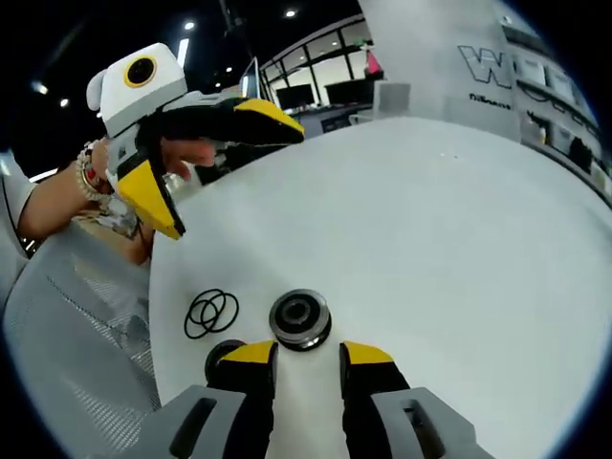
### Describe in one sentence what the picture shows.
A gripper's jaws are near a small metal part and some thin black loops on a pale tabletop, while a person's hand holds another gripper at the upper left.

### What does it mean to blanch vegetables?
Boil briefly, then chill in ice water

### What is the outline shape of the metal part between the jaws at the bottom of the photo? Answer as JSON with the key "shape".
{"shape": "circle"}

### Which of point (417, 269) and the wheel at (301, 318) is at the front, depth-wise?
the wheel at (301, 318)

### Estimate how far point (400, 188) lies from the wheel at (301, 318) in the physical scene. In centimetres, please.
about 22.7 centimetres

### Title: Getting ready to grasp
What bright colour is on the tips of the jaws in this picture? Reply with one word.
Yellow

